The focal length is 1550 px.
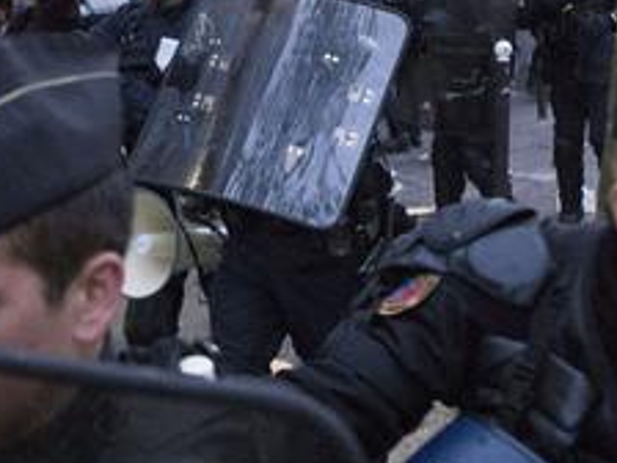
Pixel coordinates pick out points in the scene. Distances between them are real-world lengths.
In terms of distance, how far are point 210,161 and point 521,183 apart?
716 centimetres

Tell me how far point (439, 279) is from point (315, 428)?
46.7 inches

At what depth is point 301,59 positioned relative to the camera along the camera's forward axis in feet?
13.1

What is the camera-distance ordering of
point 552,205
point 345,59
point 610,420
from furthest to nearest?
point 552,205 → point 345,59 → point 610,420

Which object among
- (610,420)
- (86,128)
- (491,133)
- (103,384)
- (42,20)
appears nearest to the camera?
(103,384)

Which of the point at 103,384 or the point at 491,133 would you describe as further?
the point at 491,133

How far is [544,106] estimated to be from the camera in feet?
46.9

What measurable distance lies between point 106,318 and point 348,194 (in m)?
2.49

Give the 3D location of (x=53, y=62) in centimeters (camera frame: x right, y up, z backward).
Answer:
(-23, 15, -136)

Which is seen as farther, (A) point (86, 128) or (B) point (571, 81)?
(B) point (571, 81)

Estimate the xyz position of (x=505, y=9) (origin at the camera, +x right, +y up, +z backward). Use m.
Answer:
(1.10, 1.25, -8.96)

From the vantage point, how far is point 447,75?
839 centimetres

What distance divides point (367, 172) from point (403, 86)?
0.55 m

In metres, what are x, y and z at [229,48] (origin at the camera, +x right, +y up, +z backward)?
(-0.21, 0.49, -4.12)

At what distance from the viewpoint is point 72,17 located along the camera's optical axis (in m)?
4.97

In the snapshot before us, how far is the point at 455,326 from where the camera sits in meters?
2.10

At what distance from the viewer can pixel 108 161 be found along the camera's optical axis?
133cm

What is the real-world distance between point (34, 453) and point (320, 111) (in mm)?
3009

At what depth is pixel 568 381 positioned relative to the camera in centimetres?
199

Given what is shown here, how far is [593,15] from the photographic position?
28.8 feet

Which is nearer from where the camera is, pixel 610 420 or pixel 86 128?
pixel 86 128

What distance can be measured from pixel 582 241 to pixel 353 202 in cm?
212

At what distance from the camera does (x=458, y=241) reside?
215 centimetres
